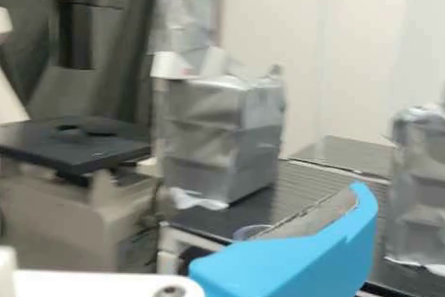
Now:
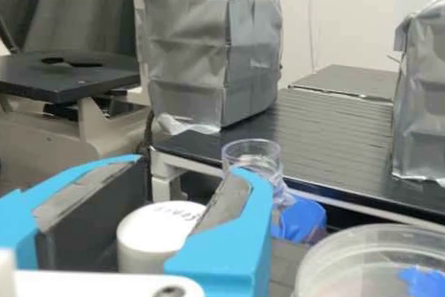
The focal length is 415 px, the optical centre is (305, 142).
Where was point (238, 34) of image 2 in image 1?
[249, 120]
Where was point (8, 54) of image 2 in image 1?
[27, 119]
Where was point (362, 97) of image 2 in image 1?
[356, 173]
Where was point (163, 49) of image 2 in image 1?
[180, 129]
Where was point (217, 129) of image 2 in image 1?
[224, 205]
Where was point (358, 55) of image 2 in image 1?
[351, 123]
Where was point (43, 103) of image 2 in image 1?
[56, 170]
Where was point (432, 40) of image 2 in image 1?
[423, 142]
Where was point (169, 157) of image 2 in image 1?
[179, 233]
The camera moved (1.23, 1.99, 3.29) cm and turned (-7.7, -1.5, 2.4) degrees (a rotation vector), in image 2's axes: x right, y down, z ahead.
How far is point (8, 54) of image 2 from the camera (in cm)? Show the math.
Match in image 1: (27, 119)
Lens distortion: too large to triangulate
Depth by eye ≈ 52.8 cm
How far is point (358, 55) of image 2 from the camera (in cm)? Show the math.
Match in image 1: (351, 123)
Lens distortion: small
With the camera's turn undone = (351, 123) rotated by (7.7, 1.5, -2.4) degrees = (361, 64)
Shift in y = 64 - 55 = 9 px, too small to triangulate
Depth by eye ≈ 115.5 cm
